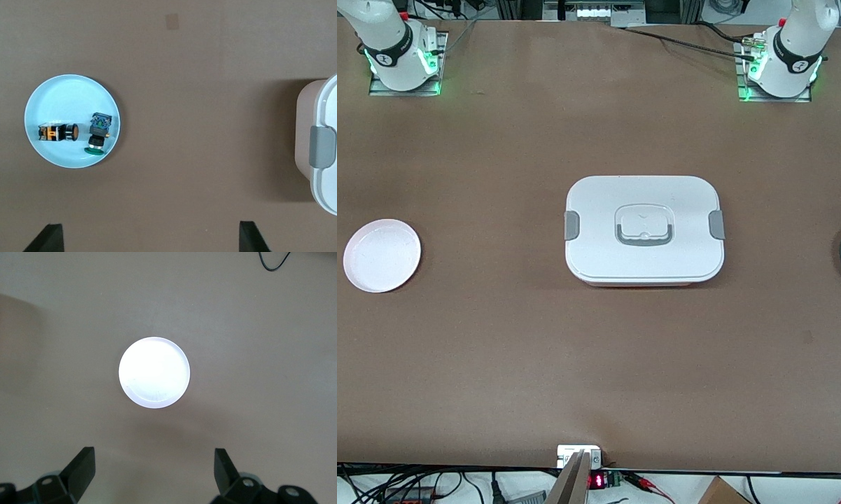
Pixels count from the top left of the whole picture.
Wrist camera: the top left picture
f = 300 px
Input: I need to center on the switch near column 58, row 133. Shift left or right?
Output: left
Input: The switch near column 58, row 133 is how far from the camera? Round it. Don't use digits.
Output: fifty-six centimetres
